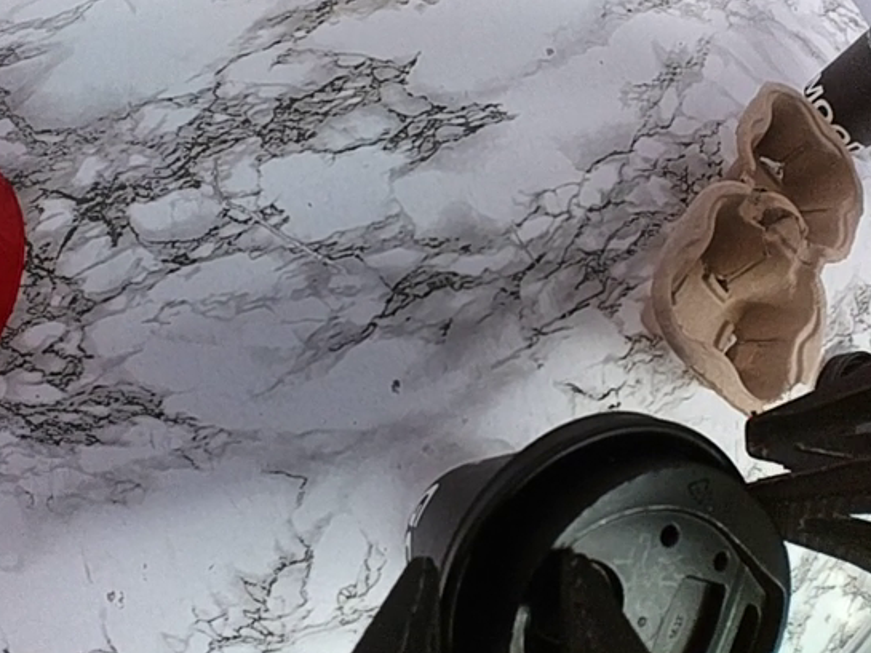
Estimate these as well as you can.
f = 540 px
Query: Is the marble left or right of the robot hand?
Result: left
